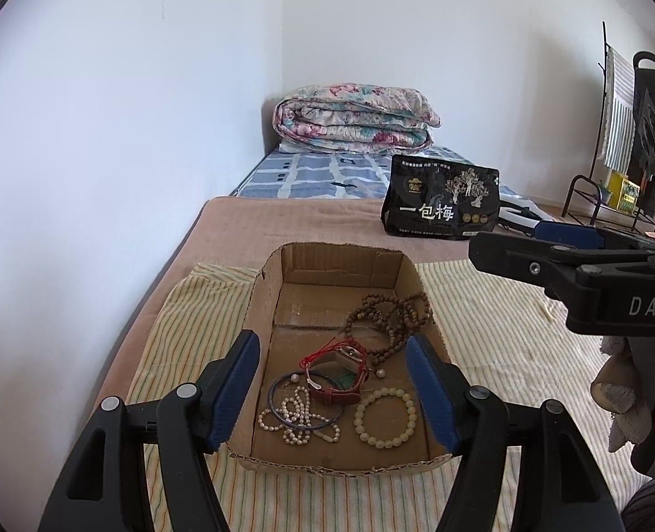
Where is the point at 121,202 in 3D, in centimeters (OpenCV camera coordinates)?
(-28.0, -8.5, 29.6)

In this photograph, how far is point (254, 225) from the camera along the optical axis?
527 millimetres

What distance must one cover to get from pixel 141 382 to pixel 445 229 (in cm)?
53.7

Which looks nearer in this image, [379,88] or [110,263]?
[110,263]

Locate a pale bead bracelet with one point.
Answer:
(385,416)

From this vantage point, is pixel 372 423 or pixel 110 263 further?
pixel 110 263

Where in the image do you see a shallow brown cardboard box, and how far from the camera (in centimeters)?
[266, 291], 30.7 centimeters

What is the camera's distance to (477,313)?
33.8cm

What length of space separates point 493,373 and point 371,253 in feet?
0.69

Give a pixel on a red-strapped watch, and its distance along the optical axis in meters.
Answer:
[345,373], 0.262 meters

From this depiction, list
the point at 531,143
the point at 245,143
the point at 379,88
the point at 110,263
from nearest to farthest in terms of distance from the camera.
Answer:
1. the point at 110,263
2. the point at 245,143
3. the point at 379,88
4. the point at 531,143

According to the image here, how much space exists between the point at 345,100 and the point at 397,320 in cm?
100.7

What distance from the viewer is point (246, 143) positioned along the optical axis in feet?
2.84

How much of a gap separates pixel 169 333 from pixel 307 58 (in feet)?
5.24

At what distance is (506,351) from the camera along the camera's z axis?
0.28m

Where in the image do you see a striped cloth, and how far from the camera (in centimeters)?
(185, 322), 30.6 centimeters

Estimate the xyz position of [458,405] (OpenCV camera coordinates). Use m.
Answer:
(0.039, 0.042, 0.069)

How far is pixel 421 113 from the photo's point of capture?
1018 mm

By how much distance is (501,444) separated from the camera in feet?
0.16

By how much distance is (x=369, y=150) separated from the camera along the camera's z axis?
114.8 centimetres

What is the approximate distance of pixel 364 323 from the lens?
0.32 meters
